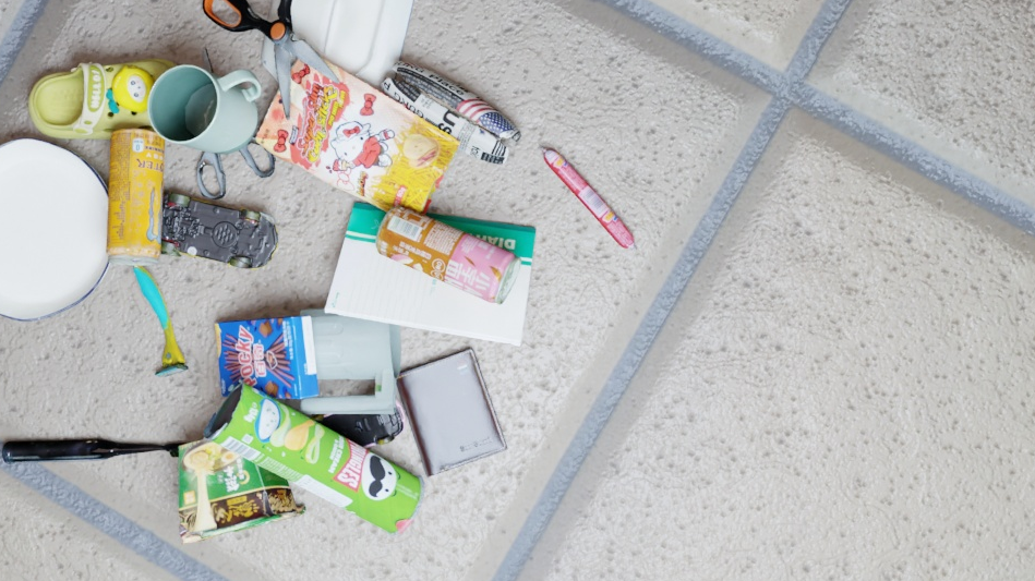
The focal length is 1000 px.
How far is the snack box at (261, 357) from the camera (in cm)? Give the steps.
Edges: (218, 357), (315, 357)
Physical size across the line of sight ≈ 10.5 cm
Size in pixels = 315 - 218 = 97 px
Distance = focal length × physical size / size in pixels = 1000 × 10.5 / 97 = 108.2 cm
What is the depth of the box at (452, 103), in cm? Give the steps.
Edges: (391, 68), (508, 154)
Physical size across the line of sight ≈ 15.9 cm
Size in pixels = √((508 - 391)² + (154 - 68)²) = 145 px
Distance = focal length × physical size / size in pixels = 1000 × 15.9 / 145 = 109.7 cm
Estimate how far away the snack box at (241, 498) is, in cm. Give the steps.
Edges: (178, 507), (304, 508)
Physical size across the line of sight ≈ 13.8 cm
Size in pixels = √((304 - 178)² + (508 - 507)²) = 126 px
Distance = focal length × physical size / size in pixels = 1000 × 13.8 / 126 = 109.5 cm
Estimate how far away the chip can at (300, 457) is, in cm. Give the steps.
Edges: (219, 407), (415, 513)
Physical size across the line of sight ≈ 23.5 cm
Size in pixels = √((415 - 219)² + (513 - 407)²) = 223 px
Distance = focal length × physical size / size in pixels = 1000 × 23.5 / 223 = 105.4 cm
